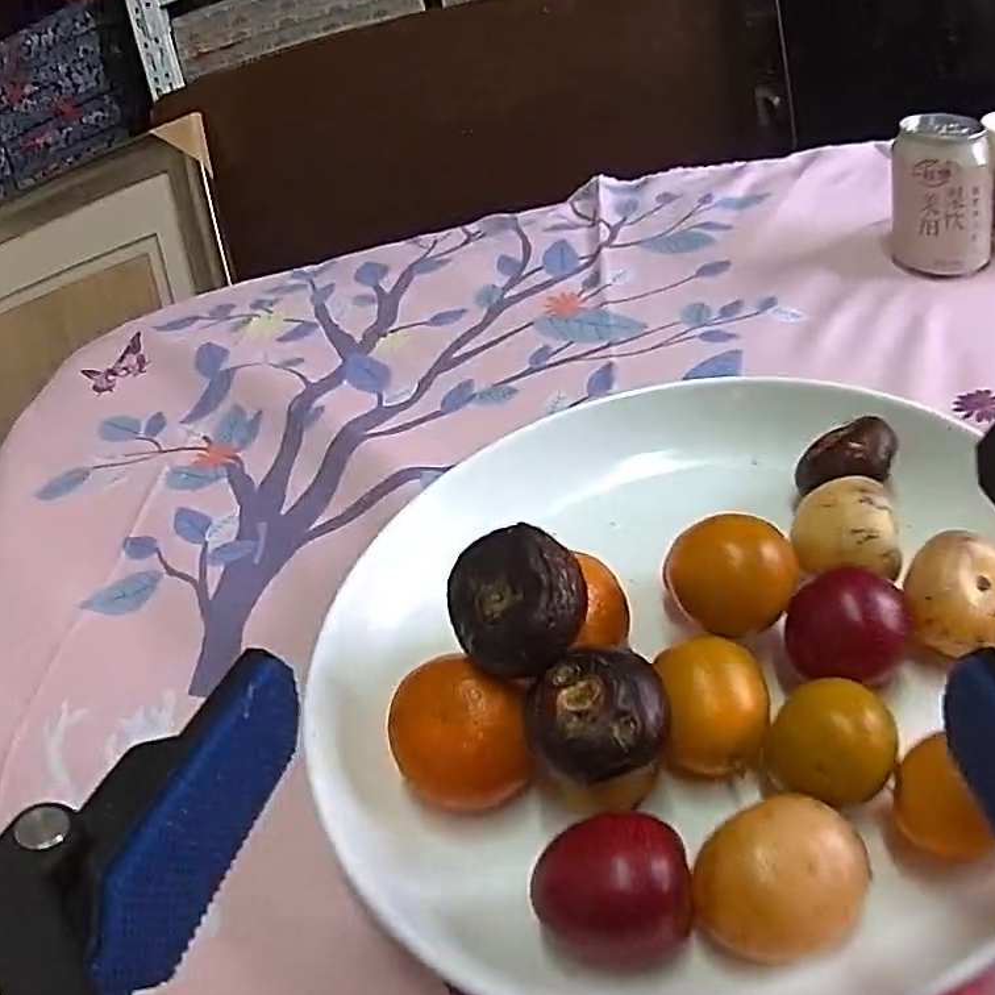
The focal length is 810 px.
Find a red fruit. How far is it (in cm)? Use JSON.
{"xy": [612, 878], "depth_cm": 16.6}
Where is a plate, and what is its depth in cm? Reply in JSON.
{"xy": [619, 474], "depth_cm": 32.7}
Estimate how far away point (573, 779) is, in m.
0.192
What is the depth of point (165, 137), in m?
0.988
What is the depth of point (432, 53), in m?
1.046
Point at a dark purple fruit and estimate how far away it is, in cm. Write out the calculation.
Pixel: (516, 587)
Opposite edges: (487, 535), (547, 667)
Size in pixels = sqrt((547 - 487)^2 + (667 - 535)^2) = 145 px
Physical size: about 4.0 cm
Distance from the camera = focal length * physical size / size in pixels = 810 * 4.0 / 145 = 22.3 cm
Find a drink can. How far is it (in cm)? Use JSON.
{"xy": [941, 153], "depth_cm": 42.0}
